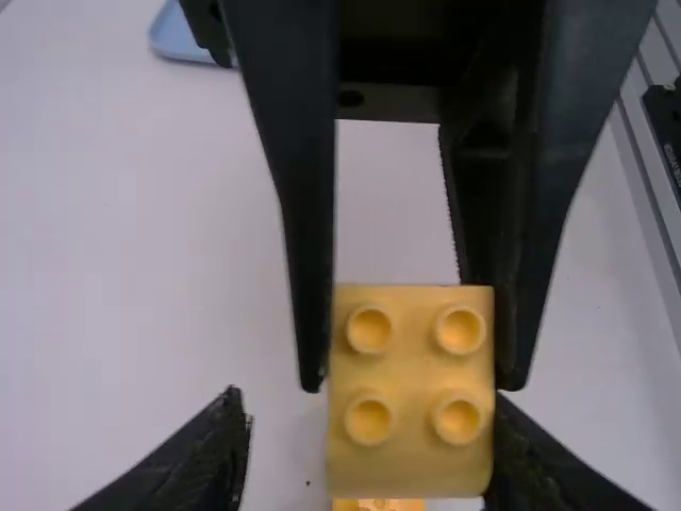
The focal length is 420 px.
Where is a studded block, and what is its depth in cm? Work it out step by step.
Pixel: (410, 395)
Edges: (328, 395), (495, 398)
Span in pixels = √((495 − 328)² + (398 − 395)²) = 167 px
Actual span ≈ 3.2 cm
Depth = focal length × actual span ÷ span in pixels = 420 × 3.2 ÷ 167 = 8.0 cm
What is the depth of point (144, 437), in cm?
25.5
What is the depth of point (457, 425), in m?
0.078
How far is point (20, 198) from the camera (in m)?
0.334
